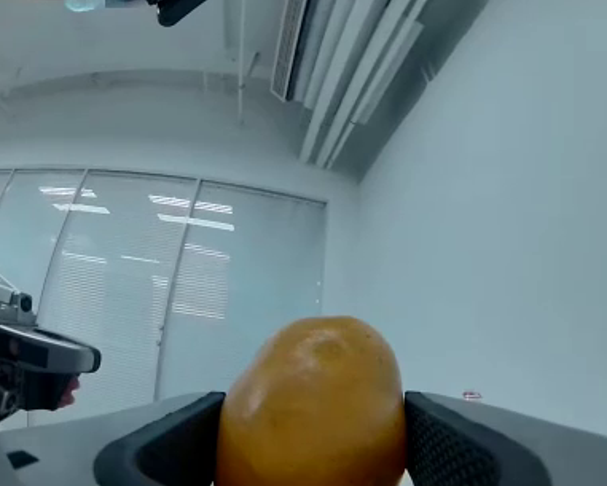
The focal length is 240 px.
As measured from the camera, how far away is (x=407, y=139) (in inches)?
60.40

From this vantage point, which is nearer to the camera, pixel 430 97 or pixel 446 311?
pixel 446 311

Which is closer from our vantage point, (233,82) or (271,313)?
(271,313)

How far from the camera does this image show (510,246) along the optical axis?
0.649 m

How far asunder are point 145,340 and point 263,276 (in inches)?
39.93

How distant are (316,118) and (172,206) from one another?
53.91 inches

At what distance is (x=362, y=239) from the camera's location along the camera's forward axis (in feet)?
6.526

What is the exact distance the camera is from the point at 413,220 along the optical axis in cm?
128.7

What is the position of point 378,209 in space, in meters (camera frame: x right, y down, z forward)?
(0.567, -0.263, 1.791)

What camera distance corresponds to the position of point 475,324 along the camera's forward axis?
715 millimetres

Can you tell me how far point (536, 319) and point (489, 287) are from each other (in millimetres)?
213

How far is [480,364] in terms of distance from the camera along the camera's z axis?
25.02 inches

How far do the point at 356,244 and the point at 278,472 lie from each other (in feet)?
6.874

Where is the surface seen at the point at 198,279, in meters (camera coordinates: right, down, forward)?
(-0.805, 0.265, 1.753)

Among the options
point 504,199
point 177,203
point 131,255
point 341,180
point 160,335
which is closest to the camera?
point 504,199

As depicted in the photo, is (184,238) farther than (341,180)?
No

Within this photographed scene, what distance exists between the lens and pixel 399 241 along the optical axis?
4.615 ft

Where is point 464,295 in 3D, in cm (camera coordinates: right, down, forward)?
(62.7, 19.1, 80.7)

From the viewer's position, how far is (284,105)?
101.29 inches

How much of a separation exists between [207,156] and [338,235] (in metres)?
1.405

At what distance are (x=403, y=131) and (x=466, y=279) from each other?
1.231m

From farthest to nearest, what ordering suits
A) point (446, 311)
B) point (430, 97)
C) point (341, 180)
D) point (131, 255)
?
1. point (341, 180)
2. point (131, 255)
3. point (430, 97)
4. point (446, 311)

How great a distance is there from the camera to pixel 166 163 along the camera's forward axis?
6.758 feet
